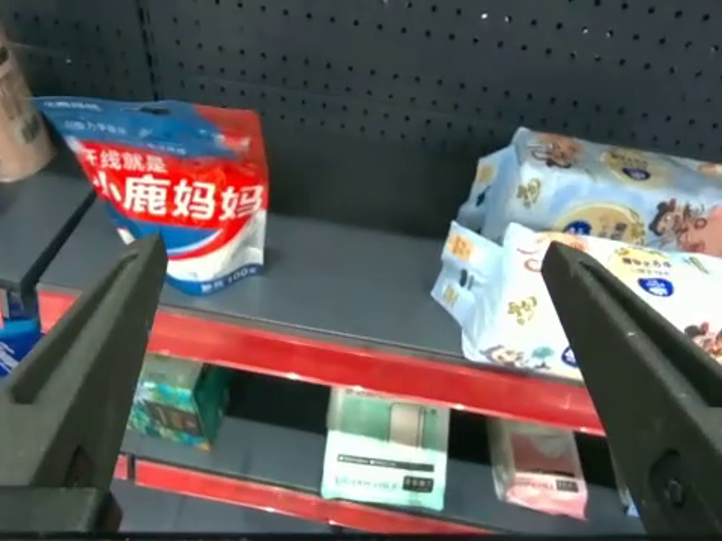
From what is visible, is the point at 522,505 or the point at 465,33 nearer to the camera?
the point at 465,33

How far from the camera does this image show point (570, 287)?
12.0 centimetres

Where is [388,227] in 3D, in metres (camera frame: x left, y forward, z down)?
(-0.026, 0.487, -0.041)

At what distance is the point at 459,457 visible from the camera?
740 millimetres

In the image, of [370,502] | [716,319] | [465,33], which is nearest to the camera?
[716,319]

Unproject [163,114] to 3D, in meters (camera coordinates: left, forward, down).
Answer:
(0.117, 0.287, -0.092)

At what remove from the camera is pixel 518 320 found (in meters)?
0.346

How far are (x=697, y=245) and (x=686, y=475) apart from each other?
430 mm

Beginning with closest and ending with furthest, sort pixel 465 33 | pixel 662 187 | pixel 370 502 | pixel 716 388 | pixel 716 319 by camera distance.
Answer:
pixel 716 388
pixel 716 319
pixel 662 187
pixel 465 33
pixel 370 502

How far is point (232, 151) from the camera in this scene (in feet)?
1.017

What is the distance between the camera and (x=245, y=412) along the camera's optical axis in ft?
2.359

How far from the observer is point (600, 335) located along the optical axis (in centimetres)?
10.8

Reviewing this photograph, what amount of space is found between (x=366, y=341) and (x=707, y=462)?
32.1 cm

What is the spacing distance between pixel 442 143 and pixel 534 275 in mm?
280

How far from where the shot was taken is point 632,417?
98mm

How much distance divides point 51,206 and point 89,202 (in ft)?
0.109

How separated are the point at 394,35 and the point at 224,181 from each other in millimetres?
274

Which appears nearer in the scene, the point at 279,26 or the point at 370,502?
the point at 279,26

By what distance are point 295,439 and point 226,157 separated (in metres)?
0.504

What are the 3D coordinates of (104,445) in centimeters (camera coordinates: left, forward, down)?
(4.8, 8.8, 3.3)

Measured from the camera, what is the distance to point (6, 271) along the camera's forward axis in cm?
38.2

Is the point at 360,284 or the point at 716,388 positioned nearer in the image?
the point at 716,388

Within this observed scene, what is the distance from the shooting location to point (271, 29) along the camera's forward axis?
1.671 ft
